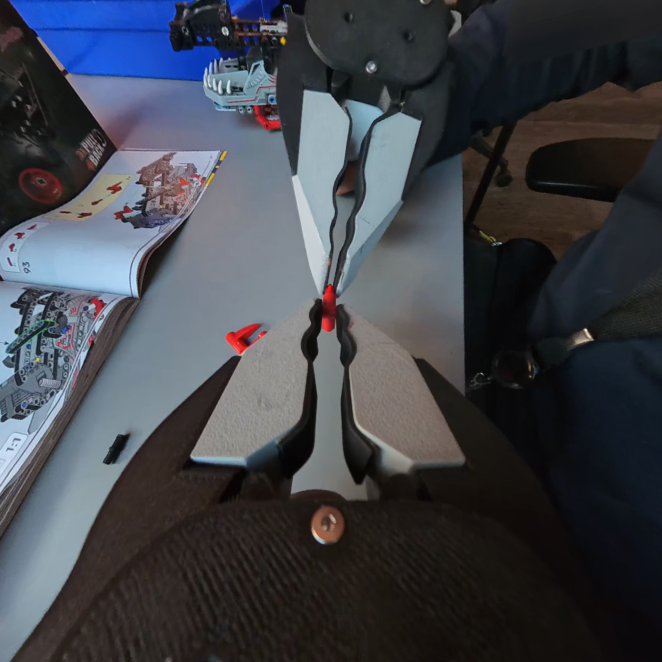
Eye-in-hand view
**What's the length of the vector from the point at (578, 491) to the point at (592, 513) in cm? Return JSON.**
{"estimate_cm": 1.0}

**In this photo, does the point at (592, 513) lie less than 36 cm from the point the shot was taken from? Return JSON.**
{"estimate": true}

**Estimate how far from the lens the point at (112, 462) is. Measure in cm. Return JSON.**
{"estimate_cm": 15.9}

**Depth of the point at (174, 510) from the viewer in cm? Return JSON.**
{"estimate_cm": 5.5}

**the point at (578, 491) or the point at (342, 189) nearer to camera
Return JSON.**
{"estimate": "point at (578, 491)"}

